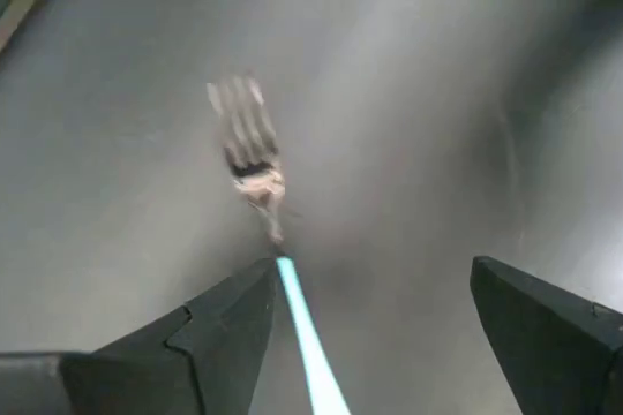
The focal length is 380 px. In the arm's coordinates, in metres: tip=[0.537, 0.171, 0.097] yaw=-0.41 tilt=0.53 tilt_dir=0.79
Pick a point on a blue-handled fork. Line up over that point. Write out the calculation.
Blue-handled fork: pixel (298, 304)
Going straight down, the gripper lands at: (340, 272)
Error right in the picture: about -0.018 m
Error up in the picture: about -0.014 m
Picture right, in the arm's axes = (cos(yaw), sin(yaw)) = (cos(-0.41), sin(-0.41)) = (0.917, -0.399)
Picture up, in the arm's axes = (-sin(yaw), cos(yaw)) = (0.399, 0.917)
Move = error right * picture right + error up * picture up = -0.018 * (0.917, -0.399) + (-0.014) * (0.399, 0.917) = (-0.022, -0.006) m
New position = tip + move = (0.537, 0.171) + (-0.022, -0.006) = (0.515, 0.165) m
Distance to move = sqrt((-0.022)^2 + (-0.006)^2) = 0.023 m
Lined up to begin with (within 0.02 m)? 0.023 >= 0.02, so no
